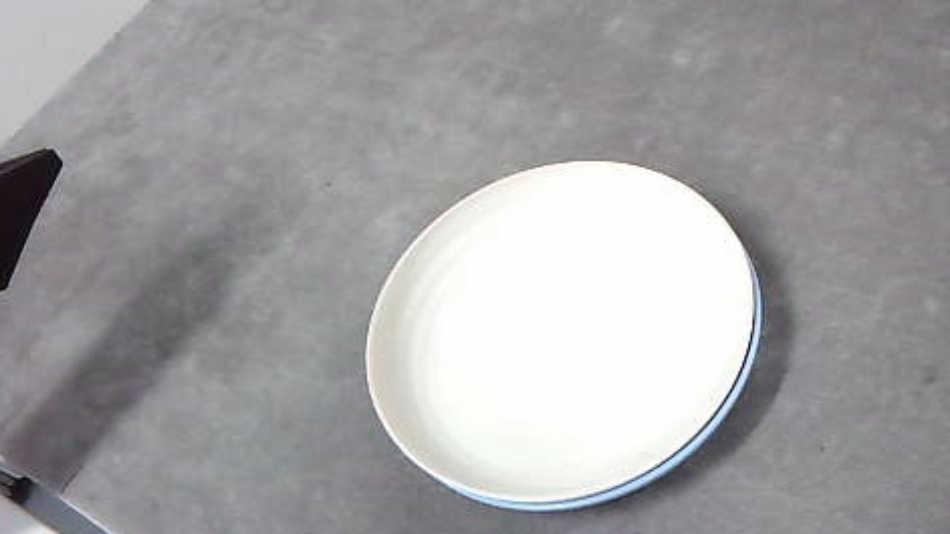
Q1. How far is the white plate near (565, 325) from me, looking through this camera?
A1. 48.5 centimetres.

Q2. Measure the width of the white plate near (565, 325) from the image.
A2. Around 19.8 centimetres across.

